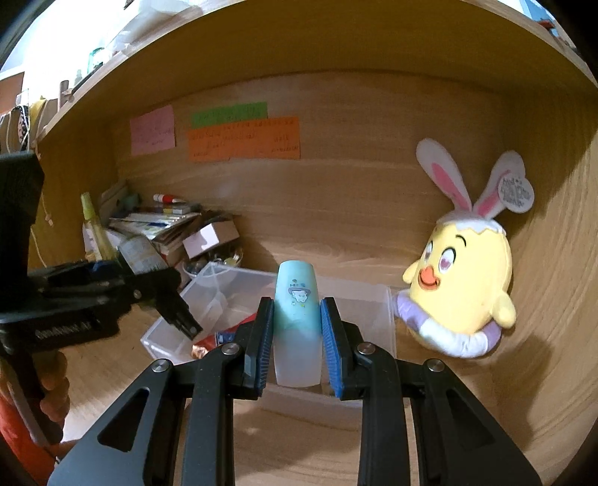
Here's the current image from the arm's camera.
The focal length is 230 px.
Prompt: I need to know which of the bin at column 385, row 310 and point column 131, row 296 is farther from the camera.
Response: The bin at column 385, row 310.

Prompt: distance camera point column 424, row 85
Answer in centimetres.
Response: ~21.7 cm.

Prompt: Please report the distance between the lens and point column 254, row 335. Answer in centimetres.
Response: ~8.6 cm.

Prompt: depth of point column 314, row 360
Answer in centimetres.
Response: ~10.7 cm.

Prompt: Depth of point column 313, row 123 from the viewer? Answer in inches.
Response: ~11.6 in.

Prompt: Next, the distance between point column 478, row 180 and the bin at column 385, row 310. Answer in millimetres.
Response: ~240 mm.

